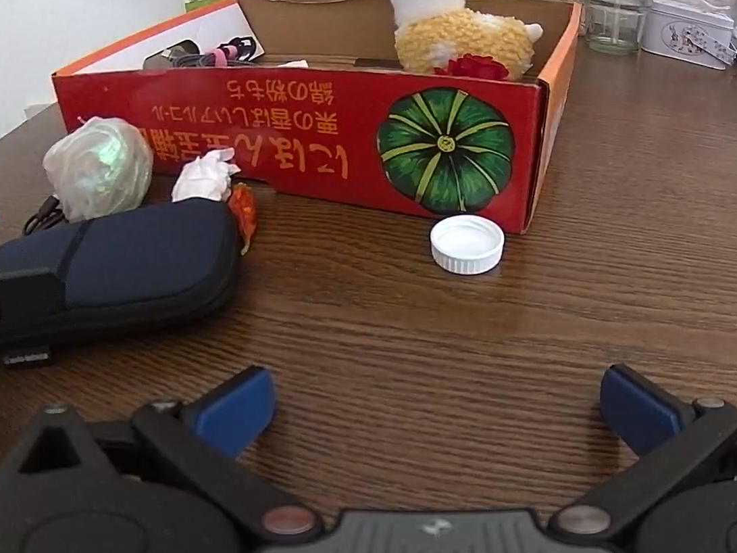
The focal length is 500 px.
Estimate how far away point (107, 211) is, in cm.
21.4
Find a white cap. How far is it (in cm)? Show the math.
Location: (465, 243)
Opposite edges: (431, 245), (503, 245)
Span in pixels = 503 - 431 = 72 px
Actual span ≈ 3.0 cm
Distance = focal length × actual span / span in pixels = 500 × 3.0 / 72 = 20.8 cm
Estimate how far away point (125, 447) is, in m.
0.074
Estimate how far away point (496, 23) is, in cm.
34.3
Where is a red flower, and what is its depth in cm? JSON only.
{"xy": [469, 65], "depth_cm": 31.1}
